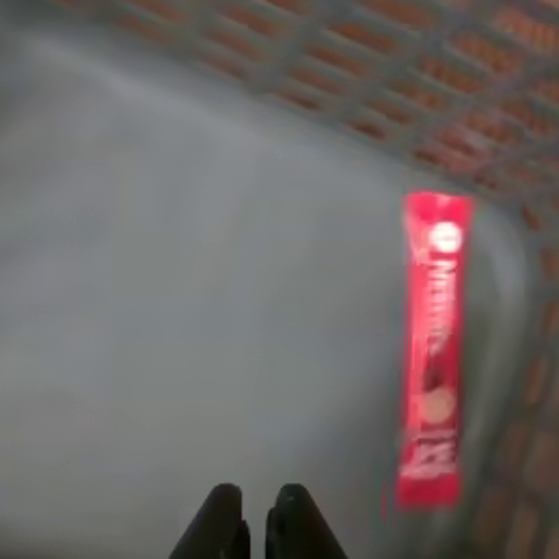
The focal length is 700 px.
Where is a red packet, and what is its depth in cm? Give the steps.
Pixel: (437, 212)
Opposite edges: (432, 506), (439, 196)
Size in the image = √((439 - 432)² + (506 - 196)²) = 310 px
Real size ≈ 15.4 cm
Distance from the camera = focal length · real size / size in the image = 700 · 15.4 / 310 = 34.8 cm
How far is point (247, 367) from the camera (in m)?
0.326
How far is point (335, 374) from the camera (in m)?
0.337
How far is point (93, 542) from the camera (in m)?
0.305
